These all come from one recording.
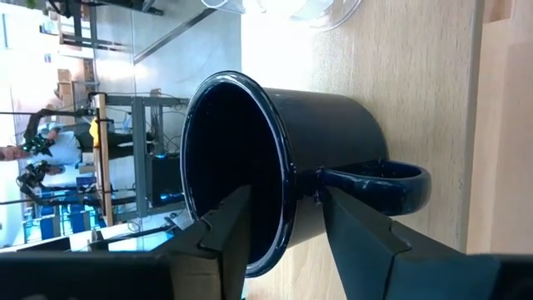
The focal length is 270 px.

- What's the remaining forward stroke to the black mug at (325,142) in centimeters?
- approximately 1.9 centimeters
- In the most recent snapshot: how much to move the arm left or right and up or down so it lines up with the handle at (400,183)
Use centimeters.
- right: 3.8 centimeters, up: 1.1 centimeters
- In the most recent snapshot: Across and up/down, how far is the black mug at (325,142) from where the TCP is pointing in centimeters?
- right: 1.5 centimeters, up: 1.8 centimeters
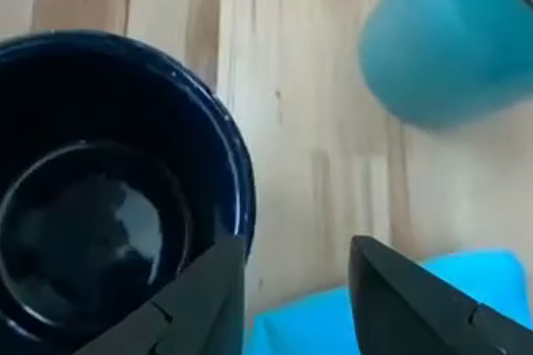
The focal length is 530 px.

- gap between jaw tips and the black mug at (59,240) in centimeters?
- approximately 11.6 centimeters
